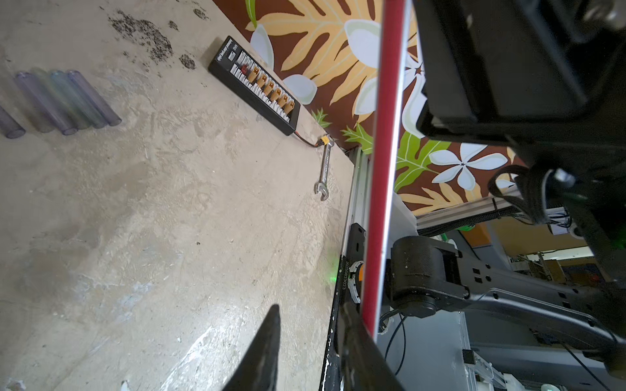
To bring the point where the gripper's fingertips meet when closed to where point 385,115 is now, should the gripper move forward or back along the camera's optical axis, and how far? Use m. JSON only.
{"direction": "back", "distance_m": 0.031}

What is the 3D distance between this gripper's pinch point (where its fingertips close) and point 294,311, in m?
0.199

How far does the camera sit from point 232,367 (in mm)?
207

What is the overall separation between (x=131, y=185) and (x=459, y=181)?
0.623 m

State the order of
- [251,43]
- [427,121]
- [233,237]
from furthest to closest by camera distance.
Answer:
[251,43] > [233,237] > [427,121]

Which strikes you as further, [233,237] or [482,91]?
[233,237]

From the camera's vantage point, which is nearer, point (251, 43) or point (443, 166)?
point (251, 43)

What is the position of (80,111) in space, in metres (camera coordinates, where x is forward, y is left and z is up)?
(0.181, 0.191, 0.063)

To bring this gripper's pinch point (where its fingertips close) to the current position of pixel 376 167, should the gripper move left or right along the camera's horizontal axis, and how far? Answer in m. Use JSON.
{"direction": "right", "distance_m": 0.020}

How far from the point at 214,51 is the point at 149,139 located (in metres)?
0.171

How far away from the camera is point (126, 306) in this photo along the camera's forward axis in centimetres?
17.0

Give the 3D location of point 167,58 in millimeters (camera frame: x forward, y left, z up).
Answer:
(258, 170, 149)

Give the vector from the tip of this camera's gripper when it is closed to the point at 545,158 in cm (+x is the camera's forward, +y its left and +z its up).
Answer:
(0.8, -11.0, 6.6)

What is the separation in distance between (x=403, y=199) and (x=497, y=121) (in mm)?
579

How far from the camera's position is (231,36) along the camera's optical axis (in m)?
0.348

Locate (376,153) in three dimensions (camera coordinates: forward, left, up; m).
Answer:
(0.067, -0.020, 0.011)

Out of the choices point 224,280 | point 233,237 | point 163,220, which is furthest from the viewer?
point 233,237

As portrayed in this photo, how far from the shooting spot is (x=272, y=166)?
0.323 metres

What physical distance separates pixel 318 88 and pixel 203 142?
0.978ft

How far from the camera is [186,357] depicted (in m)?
0.185

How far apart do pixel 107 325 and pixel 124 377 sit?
3.7 cm

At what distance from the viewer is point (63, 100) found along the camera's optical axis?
0.577ft

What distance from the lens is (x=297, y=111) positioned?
37.8cm

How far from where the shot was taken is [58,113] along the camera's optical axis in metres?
0.172

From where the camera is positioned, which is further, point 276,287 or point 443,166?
point 443,166

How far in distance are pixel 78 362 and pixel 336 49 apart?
487mm

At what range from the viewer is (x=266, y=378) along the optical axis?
0.214ft
